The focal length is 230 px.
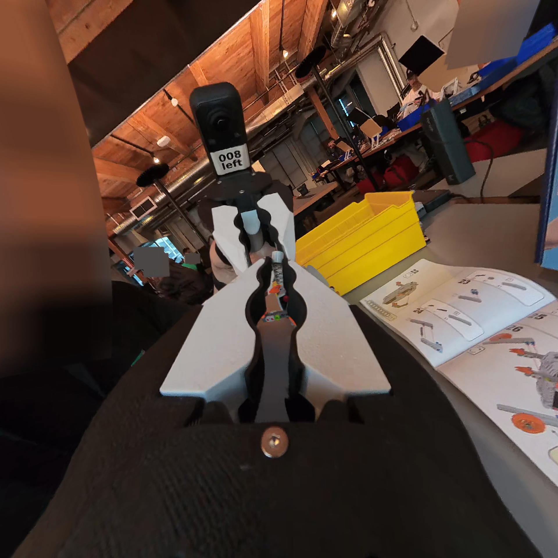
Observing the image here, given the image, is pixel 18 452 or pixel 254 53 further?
pixel 254 53

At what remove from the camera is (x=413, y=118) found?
2.28m

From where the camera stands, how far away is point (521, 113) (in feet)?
6.28

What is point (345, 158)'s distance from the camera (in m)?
4.38

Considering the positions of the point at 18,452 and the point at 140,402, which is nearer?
the point at 140,402

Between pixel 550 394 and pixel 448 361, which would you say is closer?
pixel 550 394

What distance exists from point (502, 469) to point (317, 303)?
17.9 cm

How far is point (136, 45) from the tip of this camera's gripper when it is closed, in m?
3.31

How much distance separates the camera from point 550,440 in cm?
14.6

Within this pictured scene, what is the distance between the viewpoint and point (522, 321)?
0.697ft

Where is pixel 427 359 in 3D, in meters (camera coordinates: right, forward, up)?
(0.147, 0.232, -0.080)

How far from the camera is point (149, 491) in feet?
0.14

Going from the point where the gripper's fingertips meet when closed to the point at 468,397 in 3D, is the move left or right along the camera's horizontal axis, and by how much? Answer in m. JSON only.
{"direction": "right", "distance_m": 0.152}

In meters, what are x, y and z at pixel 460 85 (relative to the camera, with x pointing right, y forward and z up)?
(1.563, 2.016, 1.666)

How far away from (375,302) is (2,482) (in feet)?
1.38

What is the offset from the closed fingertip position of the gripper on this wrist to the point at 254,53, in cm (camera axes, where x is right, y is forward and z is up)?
(-48.9, 452.7, 450.4)

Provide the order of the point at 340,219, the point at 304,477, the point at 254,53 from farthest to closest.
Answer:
the point at 254,53 > the point at 340,219 > the point at 304,477

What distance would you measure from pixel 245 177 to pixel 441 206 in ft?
1.52

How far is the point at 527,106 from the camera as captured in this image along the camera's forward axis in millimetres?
1848

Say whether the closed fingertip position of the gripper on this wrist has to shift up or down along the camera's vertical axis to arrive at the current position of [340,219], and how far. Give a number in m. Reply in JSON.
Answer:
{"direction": "up", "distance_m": 0.136}

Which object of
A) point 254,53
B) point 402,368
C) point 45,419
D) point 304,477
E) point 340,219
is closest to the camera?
point 304,477

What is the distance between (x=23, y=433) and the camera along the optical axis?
203mm

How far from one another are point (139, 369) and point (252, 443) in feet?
0.14

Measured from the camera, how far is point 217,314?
90 mm

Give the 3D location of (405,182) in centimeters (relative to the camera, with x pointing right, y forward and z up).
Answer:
(184.9, 341.1, 140.4)
